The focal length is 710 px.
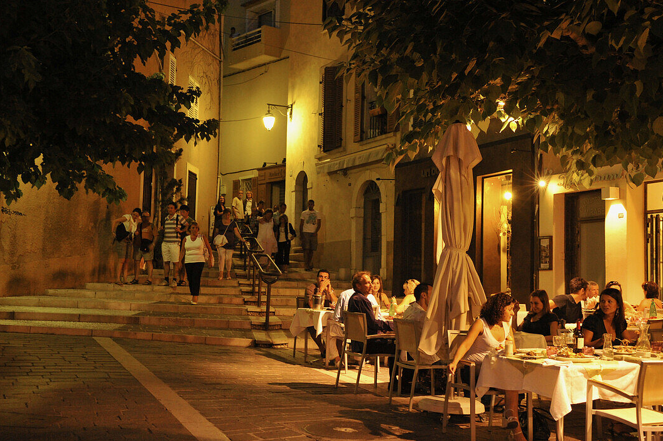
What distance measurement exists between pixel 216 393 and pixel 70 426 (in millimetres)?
2174

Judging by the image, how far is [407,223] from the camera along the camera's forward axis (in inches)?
777

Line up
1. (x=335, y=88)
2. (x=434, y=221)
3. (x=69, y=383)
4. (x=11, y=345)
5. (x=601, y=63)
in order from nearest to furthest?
(x=601, y=63) → (x=69, y=383) → (x=11, y=345) → (x=434, y=221) → (x=335, y=88)

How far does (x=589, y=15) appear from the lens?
4351mm

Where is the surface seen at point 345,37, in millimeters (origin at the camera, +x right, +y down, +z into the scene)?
(409, -5294, 20614)

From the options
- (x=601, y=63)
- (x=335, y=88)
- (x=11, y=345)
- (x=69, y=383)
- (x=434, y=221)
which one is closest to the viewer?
(x=601, y=63)

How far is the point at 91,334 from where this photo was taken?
1259 centimetres

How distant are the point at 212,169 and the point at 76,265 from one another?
9.32 m

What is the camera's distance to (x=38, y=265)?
15955mm

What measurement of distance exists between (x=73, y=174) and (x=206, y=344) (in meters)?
5.75

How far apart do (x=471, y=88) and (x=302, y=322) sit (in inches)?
257

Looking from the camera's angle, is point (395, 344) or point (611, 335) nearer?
point (611, 335)

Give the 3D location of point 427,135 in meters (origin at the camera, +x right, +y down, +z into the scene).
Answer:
(0.97, -0.86, 7.18)

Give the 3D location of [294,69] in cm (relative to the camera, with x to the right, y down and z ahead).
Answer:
(-133, -548, 2584)

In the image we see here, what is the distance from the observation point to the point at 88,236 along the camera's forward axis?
17396mm

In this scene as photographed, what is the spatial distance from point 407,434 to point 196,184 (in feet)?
60.9

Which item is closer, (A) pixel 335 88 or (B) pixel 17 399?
(B) pixel 17 399

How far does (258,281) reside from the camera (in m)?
14.8

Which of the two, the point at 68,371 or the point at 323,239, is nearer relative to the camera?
the point at 68,371

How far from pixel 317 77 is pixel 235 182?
7.55 meters

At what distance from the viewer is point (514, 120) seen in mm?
7912

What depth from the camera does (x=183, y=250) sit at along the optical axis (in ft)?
54.0

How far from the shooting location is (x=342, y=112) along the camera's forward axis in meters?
22.9
